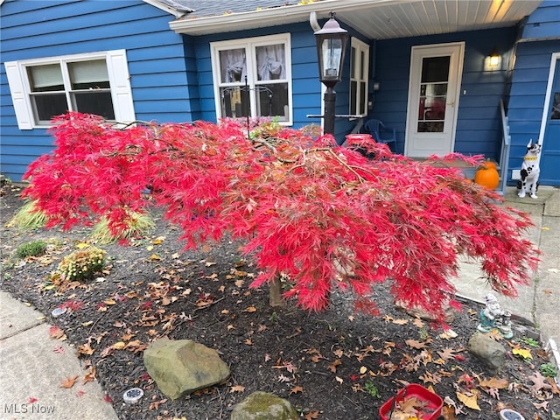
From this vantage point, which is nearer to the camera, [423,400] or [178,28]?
[423,400]

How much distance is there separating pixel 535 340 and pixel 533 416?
0.75 m

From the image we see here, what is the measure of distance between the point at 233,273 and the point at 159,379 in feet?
4.72

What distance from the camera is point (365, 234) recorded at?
4.88 ft

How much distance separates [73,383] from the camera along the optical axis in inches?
92.0

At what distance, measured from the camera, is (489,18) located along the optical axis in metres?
5.43

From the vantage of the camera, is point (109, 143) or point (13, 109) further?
point (13, 109)

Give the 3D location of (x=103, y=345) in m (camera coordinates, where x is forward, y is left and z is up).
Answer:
(2.63, 1.27, -0.97)

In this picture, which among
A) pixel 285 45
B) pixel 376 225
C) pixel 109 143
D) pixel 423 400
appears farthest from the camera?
pixel 285 45

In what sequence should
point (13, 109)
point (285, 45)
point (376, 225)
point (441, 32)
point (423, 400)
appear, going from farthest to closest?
1. point (13, 109)
2. point (441, 32)
3. point (285, 45)
4. point (423, 400)
5. point (376, 225)

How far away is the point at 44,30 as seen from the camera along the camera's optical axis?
6.54 metres

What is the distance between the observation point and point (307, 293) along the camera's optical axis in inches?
59.7

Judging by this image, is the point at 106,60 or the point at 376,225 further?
the point at 106,60

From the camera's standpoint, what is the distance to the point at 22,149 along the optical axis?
769 centimetres

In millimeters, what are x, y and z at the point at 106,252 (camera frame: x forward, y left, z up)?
(4277, 2026, -495)

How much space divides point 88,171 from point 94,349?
4.19 feet

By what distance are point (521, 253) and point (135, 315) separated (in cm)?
272

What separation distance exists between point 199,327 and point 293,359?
0.77m

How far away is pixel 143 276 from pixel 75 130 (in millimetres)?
1573

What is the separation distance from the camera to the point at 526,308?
115 inches

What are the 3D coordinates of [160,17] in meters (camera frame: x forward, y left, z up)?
(5.65, 1.84, 2.97)

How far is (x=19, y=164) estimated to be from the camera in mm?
7871

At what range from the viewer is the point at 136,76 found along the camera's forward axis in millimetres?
6148
